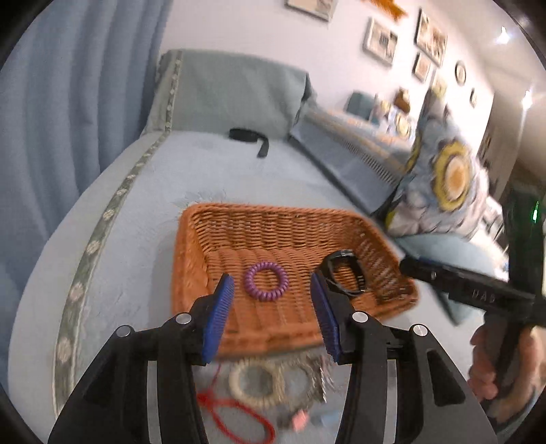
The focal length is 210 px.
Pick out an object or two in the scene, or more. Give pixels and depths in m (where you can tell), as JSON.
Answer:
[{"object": "cream ring", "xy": [254, 381]}, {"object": "black strap", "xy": [249, 137], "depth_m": 0.905}, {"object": "flowered cushion", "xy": [447, 178], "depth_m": 0.352}, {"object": "black bracelet", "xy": [345, 272]}, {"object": "red cord", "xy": [235, 413]}, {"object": "grey-green pillow", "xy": [235, 92], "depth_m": 0.879}]

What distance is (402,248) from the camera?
44.5 centimetres

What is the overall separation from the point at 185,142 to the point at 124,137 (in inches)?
11.80

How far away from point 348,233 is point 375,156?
36.0 centimetres

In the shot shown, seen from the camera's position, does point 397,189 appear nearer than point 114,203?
No

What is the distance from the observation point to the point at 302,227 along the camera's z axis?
31.8 centimetres

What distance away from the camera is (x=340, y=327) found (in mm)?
68

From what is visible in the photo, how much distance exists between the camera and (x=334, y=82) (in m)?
1.107

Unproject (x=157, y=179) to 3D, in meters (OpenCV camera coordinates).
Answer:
(-0.269, -0.108, 0.432)

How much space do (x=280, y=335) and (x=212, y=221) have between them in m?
0.178

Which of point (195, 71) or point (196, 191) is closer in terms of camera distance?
point (196, 191)

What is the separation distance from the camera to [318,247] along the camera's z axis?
0.335m

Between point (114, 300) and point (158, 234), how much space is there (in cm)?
13.0

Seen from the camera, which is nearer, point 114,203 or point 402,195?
point 114,203

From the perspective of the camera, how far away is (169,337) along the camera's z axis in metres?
0.062

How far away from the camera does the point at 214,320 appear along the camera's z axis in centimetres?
8.0

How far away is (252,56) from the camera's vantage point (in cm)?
81.6

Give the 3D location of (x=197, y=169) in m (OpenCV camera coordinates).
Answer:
(-0.197, -0.147, 0.513)
